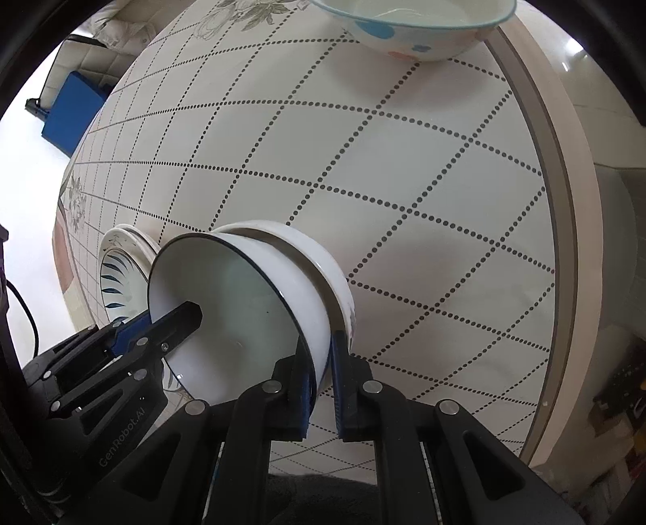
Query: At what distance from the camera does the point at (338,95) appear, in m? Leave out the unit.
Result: 0.129
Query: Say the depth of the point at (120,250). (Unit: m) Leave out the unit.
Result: 0.186
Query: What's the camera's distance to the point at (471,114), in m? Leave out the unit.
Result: 0.106
